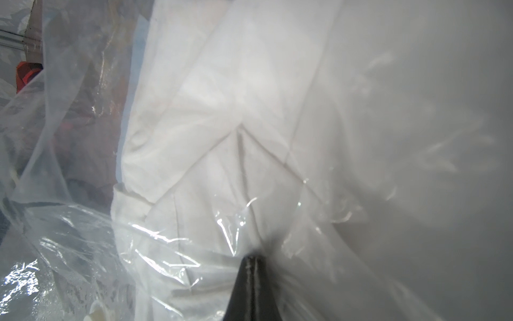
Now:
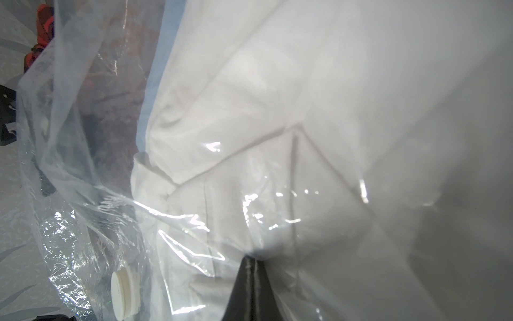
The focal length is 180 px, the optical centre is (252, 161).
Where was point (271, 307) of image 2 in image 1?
on the gripper
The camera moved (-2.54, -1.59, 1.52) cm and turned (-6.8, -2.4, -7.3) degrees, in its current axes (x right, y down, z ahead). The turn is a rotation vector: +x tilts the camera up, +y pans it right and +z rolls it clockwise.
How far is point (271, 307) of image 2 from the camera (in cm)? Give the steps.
Same point in image 1: it moves with the camera, so can't triangulate
Estimated depth: about 6.2 cm
